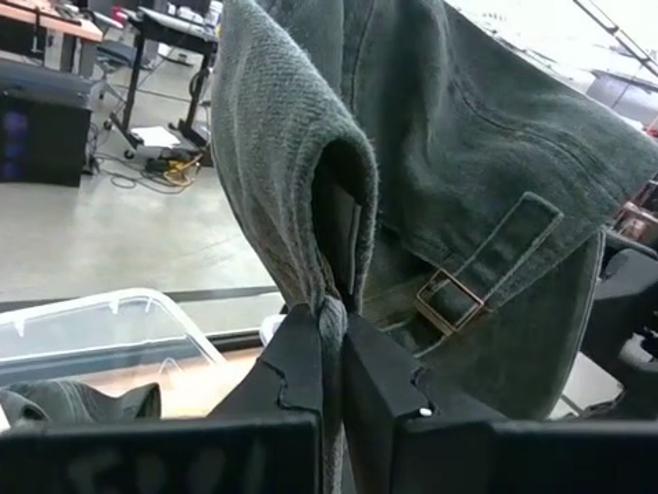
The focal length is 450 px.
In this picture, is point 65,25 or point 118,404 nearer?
point 118,404

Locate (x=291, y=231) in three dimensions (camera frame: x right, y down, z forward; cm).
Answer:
(-0.9, -0.4, 10.0)

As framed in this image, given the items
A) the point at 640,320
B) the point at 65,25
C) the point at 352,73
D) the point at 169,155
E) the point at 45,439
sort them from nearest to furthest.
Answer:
the point at 45,439 < the point at 352,73 < the point at 640,320 < the point at 65,25 < the point at 169,155

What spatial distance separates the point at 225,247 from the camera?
2650 mm

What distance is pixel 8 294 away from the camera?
165.4 centimetres

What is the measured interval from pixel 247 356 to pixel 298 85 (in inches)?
23.12

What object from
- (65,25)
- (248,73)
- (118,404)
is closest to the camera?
(248,73)

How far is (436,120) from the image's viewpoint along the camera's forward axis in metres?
0.181

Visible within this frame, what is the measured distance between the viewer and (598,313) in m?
0.229

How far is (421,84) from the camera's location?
7.02 inches

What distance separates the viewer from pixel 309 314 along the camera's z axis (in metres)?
0.099

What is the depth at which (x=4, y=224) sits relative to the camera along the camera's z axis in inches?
78.60

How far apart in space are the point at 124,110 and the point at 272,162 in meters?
3.668

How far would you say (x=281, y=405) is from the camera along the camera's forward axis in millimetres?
61

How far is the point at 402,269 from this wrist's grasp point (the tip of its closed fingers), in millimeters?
83

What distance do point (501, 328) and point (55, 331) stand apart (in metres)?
0.397

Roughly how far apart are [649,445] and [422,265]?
149 mm

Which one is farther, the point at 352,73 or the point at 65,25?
the point at 65,25

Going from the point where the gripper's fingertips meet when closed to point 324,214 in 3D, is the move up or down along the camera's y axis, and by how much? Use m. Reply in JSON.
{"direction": "up", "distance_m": 0.028}

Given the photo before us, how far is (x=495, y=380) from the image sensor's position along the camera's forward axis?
186 millimetres

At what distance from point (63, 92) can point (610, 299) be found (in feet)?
9.163

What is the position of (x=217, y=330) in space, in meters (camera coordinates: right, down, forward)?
(-0.511, 0.378, 1.985)

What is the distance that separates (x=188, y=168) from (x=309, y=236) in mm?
3534

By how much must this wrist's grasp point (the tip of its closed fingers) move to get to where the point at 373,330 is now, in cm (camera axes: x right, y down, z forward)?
(0.8, -0.3, -1.7)

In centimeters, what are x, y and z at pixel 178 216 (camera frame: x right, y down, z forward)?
(-95.6, -19.6, 275.3)

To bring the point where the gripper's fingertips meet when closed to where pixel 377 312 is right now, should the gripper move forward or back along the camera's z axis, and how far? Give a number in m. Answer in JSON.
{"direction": "forward", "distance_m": 0.066}

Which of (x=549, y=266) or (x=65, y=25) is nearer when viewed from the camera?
(x=549, y=266)
